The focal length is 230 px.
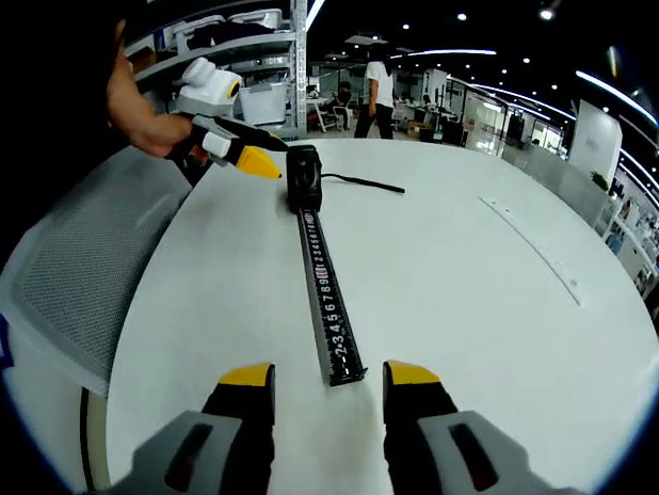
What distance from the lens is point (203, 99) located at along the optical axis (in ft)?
0.64

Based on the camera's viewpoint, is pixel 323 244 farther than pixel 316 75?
No

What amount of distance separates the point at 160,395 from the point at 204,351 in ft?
0.20

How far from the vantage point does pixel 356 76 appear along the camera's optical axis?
4526 millimetres

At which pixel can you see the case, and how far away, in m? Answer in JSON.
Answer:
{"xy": [303, 178], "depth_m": 0.283}

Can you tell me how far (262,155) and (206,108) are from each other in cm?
10.8

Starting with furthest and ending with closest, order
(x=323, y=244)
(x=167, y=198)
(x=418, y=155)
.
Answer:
(x=418, y=155) → (x=167, y=198) → (x=323, y=244)

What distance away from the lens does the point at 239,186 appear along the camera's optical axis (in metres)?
0.39

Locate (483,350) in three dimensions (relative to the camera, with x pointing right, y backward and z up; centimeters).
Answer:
(13.7, -15.1, -9.0)

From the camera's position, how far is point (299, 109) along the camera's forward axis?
3.197 ft

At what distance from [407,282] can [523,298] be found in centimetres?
15.5

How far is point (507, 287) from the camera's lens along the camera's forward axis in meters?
0.20

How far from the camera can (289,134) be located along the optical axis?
1.08 meters

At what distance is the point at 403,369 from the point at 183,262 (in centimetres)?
25.9

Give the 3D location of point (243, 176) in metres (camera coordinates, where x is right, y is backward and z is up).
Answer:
(-0.179, -0.433, 0.149)

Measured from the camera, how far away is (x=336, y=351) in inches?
5.76

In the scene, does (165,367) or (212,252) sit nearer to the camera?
(165,367)

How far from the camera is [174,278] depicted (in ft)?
0.70
